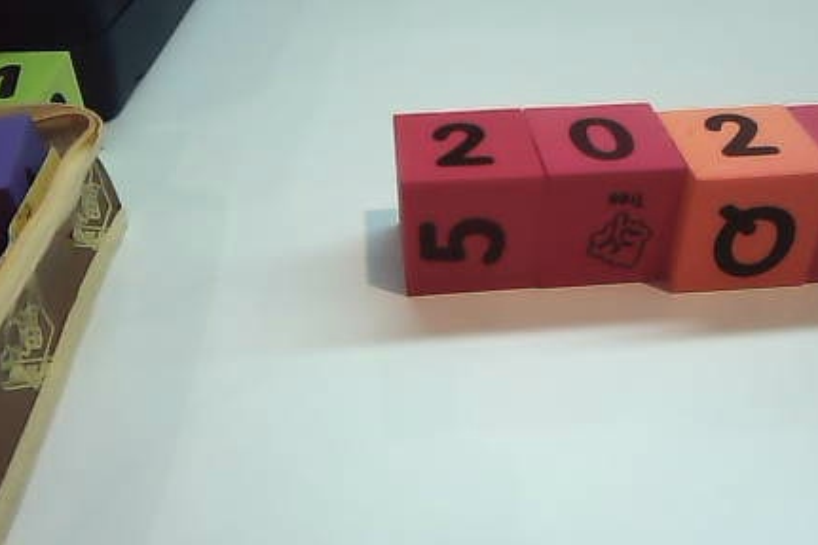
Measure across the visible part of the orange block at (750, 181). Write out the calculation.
Actual size ≈ 6.8 cm
Opposite edges: (748, 109), (754, 285)
Size in pixels = sqrt((754 - 748)^2 + (285 - 109)^2) = 176 px
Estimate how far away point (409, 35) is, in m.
0.519
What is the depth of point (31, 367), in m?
0.274
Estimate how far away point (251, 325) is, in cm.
31.1
